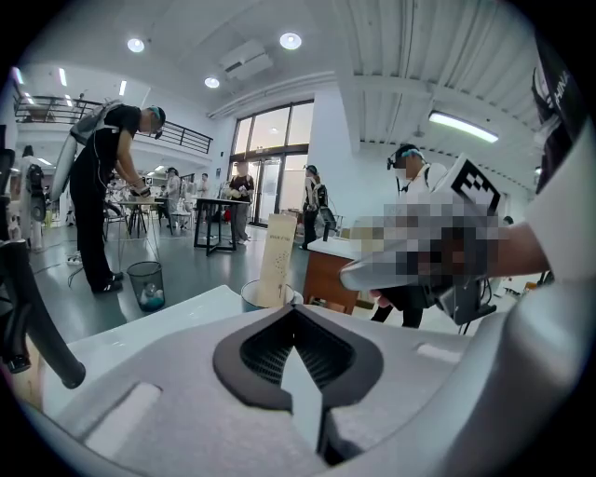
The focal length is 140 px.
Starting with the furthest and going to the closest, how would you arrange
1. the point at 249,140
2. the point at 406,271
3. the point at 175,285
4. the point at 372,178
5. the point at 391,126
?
the point at 249,140 > the point at 372,178 > the point at 391,126 > the point at 175,285 > the point at 406,271

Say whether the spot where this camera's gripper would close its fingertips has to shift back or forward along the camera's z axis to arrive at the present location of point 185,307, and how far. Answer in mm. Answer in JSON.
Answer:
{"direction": "forward", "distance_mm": 112}

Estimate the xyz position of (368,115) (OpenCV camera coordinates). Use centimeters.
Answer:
(127.7, -213.6, 186.5)

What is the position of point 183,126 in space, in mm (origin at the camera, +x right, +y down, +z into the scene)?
(-4105, -4072, 3529)

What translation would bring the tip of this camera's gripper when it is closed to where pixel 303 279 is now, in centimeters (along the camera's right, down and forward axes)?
(7.7, 44.9, 149.0)

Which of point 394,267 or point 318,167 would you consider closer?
point 394,267

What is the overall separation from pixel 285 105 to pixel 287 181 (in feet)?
9.38

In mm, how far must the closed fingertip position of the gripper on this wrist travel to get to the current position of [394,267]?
85

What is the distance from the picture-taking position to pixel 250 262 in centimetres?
177.7

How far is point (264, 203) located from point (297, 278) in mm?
3606

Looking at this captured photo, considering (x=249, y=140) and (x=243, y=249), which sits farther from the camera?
(x=249, y=140)

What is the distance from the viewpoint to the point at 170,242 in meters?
1.85

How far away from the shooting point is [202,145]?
4.49 meters

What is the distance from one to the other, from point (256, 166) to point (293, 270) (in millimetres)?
4228

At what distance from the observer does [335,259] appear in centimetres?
91.0

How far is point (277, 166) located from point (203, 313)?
4.77 metres

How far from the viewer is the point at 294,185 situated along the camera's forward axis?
4.14 m

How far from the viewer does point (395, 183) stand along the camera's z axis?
2.71 m

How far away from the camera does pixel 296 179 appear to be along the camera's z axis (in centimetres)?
409.2

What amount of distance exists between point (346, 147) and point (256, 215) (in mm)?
3465

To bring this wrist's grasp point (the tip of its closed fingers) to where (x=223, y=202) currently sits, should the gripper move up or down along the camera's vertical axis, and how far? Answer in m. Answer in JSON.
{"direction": "up", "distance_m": 0.503}

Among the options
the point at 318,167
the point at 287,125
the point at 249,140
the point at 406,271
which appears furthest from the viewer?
the point at 249,140

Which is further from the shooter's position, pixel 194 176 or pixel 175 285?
pixel 194 176

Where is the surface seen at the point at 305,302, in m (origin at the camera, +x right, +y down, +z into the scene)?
(0.079, 0.512, 1.040)

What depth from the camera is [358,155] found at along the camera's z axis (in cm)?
293.3

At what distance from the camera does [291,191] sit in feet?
13.81

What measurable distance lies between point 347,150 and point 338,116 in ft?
3.38
